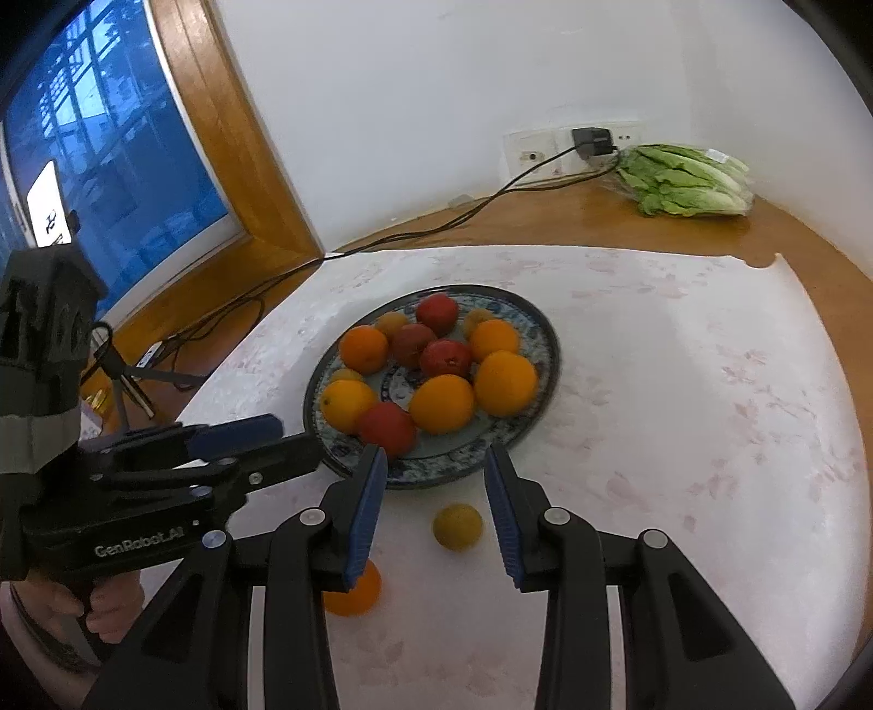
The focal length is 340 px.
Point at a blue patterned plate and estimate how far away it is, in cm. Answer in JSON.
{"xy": [450, 457], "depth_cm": 17.7}
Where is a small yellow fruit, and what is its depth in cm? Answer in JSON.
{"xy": [459, 521], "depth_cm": 13.9}
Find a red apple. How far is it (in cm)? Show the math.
Location: (447, 356)
Edge pixels: (420, 357), (472, 358)
Span in pixels = √((472 − 420)² + (358 − 357)²) = 52 px
Physical span ≈ 3.1 cm
Depth = focal length × physical span ÷ span in pixels = 340 × 3.1 ÷ 52 = 20.3 cm
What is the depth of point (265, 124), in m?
0.35
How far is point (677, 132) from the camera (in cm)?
40.3
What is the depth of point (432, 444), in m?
0.19
